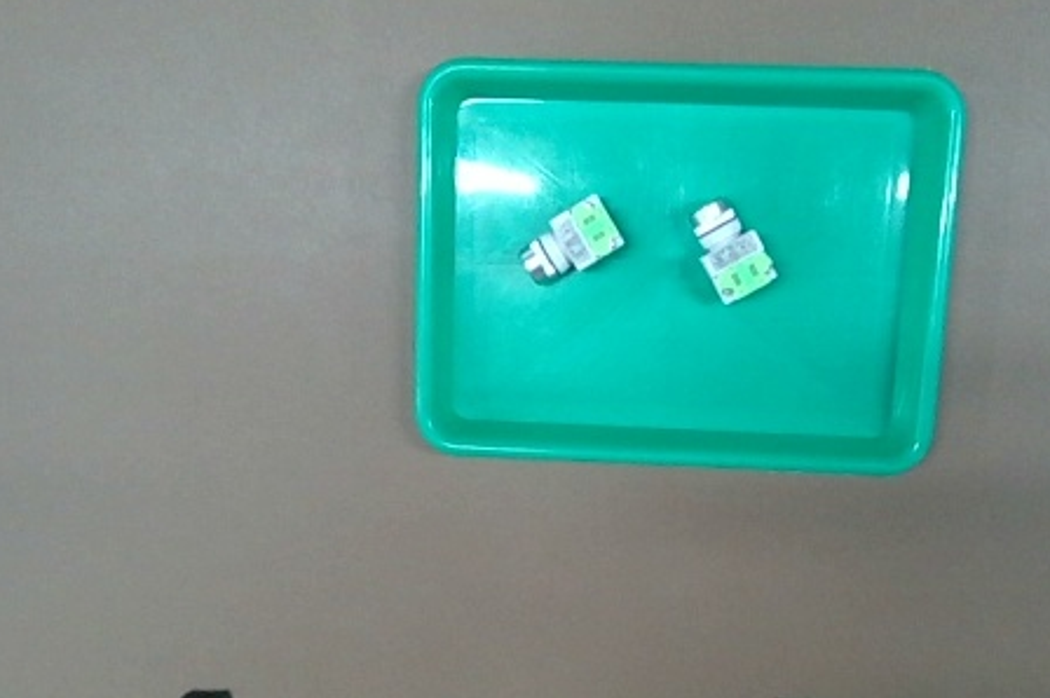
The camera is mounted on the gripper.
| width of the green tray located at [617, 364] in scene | 33 cm |
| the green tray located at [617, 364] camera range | 61 cm |
